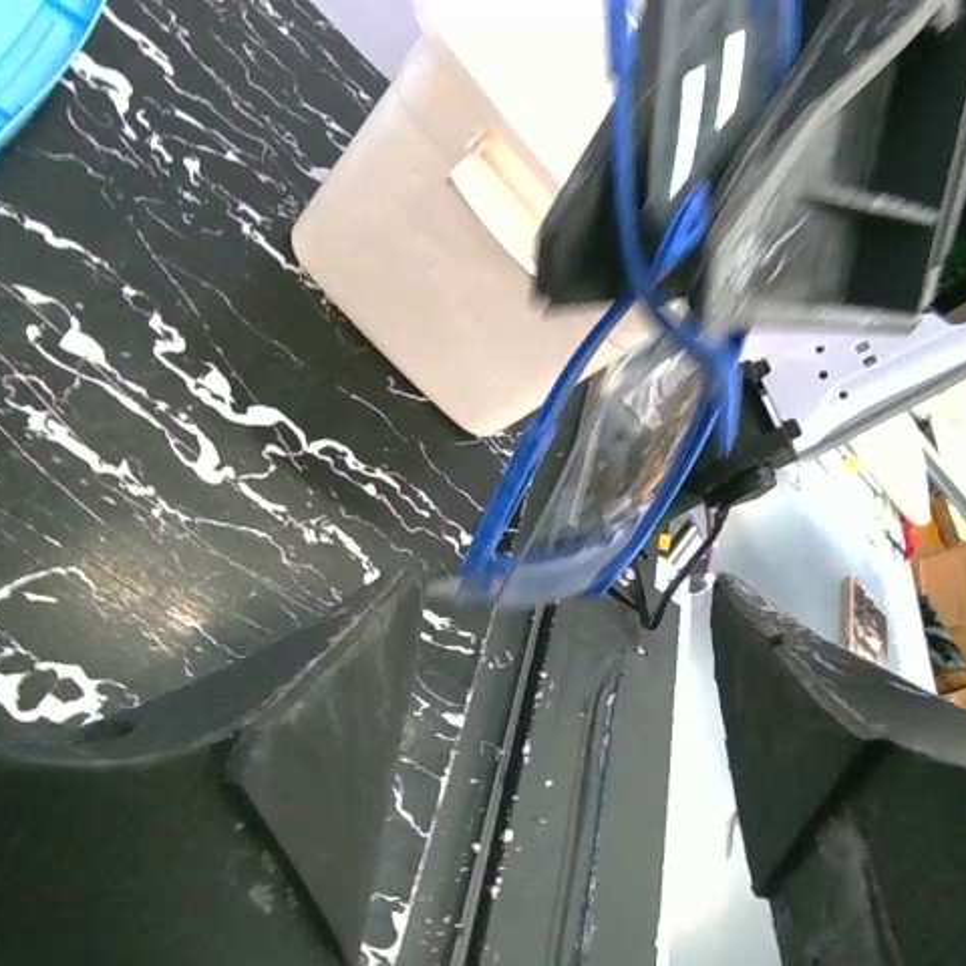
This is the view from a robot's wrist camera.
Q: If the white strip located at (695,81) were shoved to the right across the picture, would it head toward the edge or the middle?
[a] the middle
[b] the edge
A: b
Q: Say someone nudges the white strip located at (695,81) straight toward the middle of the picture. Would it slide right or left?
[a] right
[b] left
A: b
